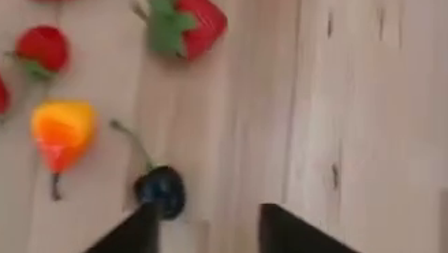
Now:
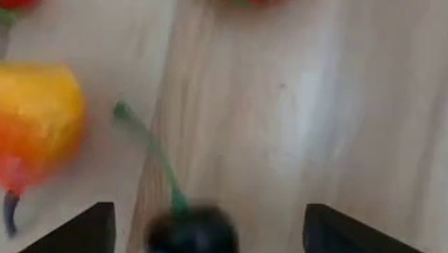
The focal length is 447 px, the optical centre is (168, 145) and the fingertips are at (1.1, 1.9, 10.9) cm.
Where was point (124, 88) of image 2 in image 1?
[116, 111]
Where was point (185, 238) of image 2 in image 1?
[154, 182]
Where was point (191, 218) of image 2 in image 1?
[157, 174]
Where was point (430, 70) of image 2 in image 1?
[284, 88]
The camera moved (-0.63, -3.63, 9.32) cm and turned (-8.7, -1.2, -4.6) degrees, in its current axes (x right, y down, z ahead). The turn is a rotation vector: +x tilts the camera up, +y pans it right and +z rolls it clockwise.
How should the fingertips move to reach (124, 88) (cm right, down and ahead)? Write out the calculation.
In image 1: (116, 111)
Lens distortion: small
Without the rotation = (116, 111) rotated by (8.7, 1.2, 4.6) degrees = (130, 38)
Disparity in y = 38 - 88 = -50 px
Pixels from centre = 38 - 145 = -107 px
Depth = (focal length * move down - pixels from centre * move ahead) / disparity = (447 * (-3.63) - (-107) * 9.32) / (-50) = (-1622.61 - (-997.24)) / (-50) = -625.37 / (-50) = 12.5 cm
Right of the camera = (x - centre x) * depth / focal length = (124 - 168) * 12.5 / 447 = -1.2 cm
Down from the camera = (y - centre y) * depth / focal length = (88 - 145) * 12.5 / 447 = -1.6 cm
Offset = (right, down, depth) - fingertips = (-1.2, -1.6, 12.5) - (1.1, 1.9, 10.9) = (-2.3, -3.5, 1.6) cm
Would closing now pinch that exact spot? no
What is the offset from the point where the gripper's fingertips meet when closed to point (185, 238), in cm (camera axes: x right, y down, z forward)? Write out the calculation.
In image 1: (154, 182)
Lens distortion: small
Without the rotation = (154, 182) rotated by (8.7, 1.2, 4.6) degrees = (163, 113)
Disparity in y = 113 - 238 = -125 px
Pixels from centre = 113 - 145 = -32 px
Depth = (focal length * move down - pixels from centre * move ahead) / disparity = (447 * (-3.63) - (-32) * 9.32) / (-125) = (-1622.61 - (-298.24)) / (-125) = -1324.37 / (-125) = 10.6 cm
Right of the camera = (x - centre x) * depth / focal length = (185 - 168) * 10.6 / 447 = 0.4 cm
Down from the camera = (y - centre y) * depth / focal length = (238 - 145) * 10.6 / 447 = 2.2 cm
Offset = (right, down, depth) - fingertips = (0.4, 2.2, 10.6) - (1.1, 1.9, 10.9) = (-0.7, 0.3, -0.3) cm
Would closing now pinch that exact spot? yes
